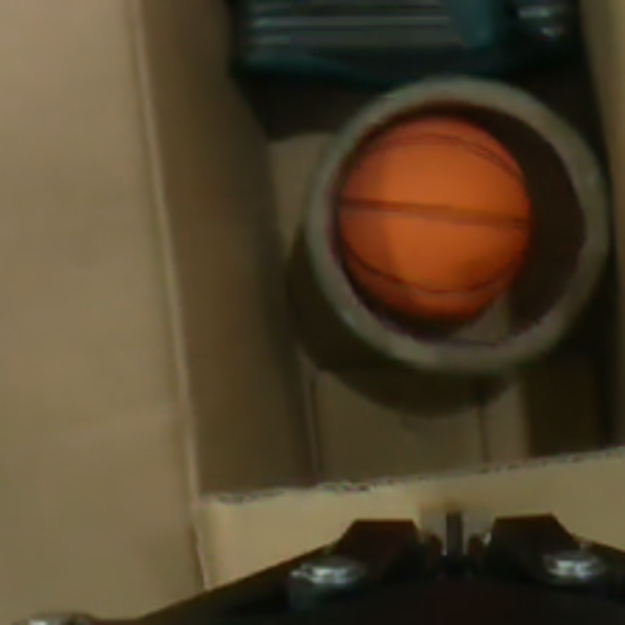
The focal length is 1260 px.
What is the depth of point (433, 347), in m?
0.357
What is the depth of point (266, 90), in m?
0.413
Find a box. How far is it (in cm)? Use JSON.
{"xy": [129, 431], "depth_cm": 27.0}
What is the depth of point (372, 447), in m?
0.408
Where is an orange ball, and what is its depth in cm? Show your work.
Location: (433, 199)
Endpoints: (435, 118), (435, 319)
Size in pixels = 319 − 118 = 201 px
Actual size ≈ 5.9 cm
Distance = focal length × actual size ÷ size in pixels = 1260 × 5.9 ÷ 201 = 37.0 cm
